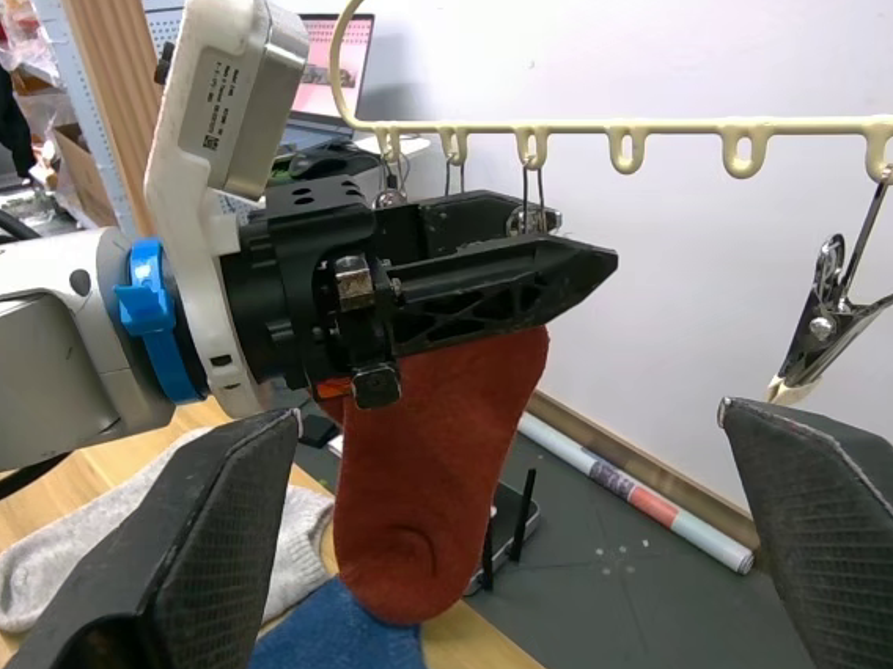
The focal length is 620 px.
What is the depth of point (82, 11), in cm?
37.8
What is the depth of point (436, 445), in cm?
27.7
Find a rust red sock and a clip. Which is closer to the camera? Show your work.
Rust red sock: pixel (407, 523), depth: about 30.5 cm
Clip: pixel (834, 321), depth: about 15.2 cm
Comparison: 15.2 < 30.5
Closer: clip
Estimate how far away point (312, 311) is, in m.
0.163
